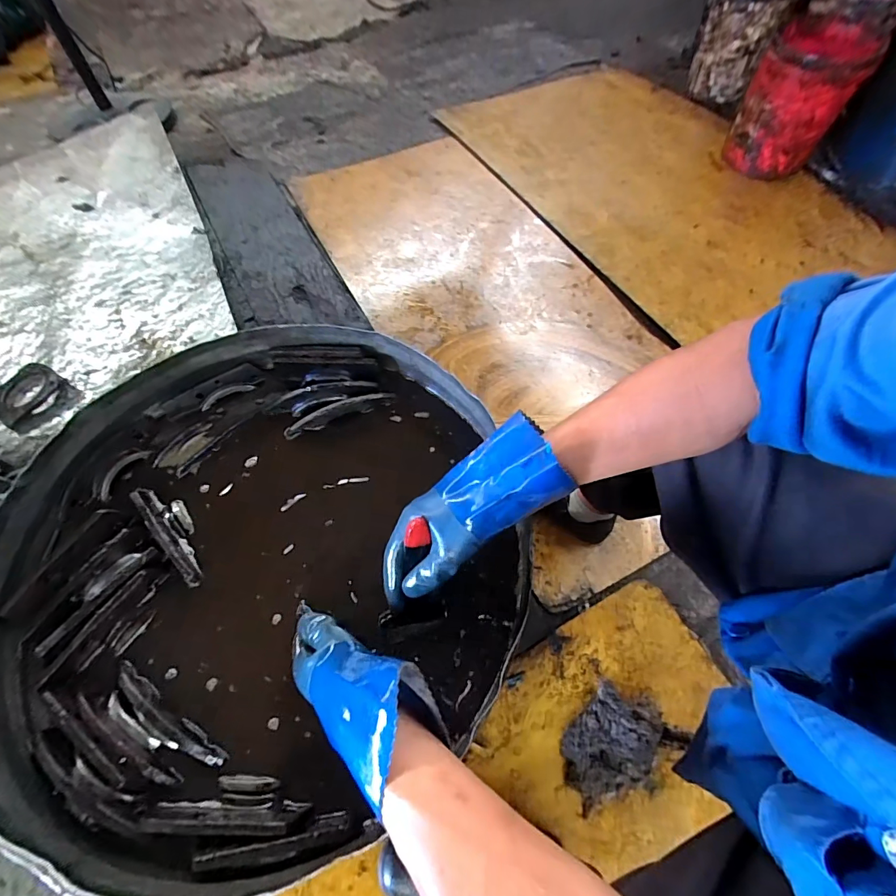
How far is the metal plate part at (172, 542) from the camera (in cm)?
50.4
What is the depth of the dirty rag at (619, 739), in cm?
69.0
